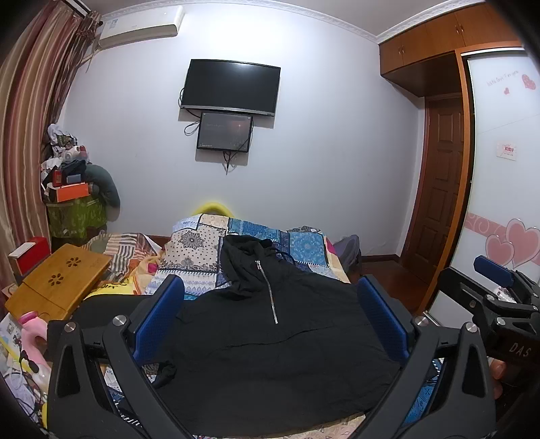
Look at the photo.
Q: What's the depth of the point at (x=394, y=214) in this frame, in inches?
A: It's 79.8 inches away.
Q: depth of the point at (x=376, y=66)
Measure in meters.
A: 1.485 meters, roughly.
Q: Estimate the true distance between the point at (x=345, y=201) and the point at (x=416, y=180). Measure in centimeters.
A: Close to 101.1 centimeters.
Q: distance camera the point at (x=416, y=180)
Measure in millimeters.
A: Roughly 1905 millimeters.
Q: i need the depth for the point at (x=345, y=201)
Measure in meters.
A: It's 1.841 meters away.
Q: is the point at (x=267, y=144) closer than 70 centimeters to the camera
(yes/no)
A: No.
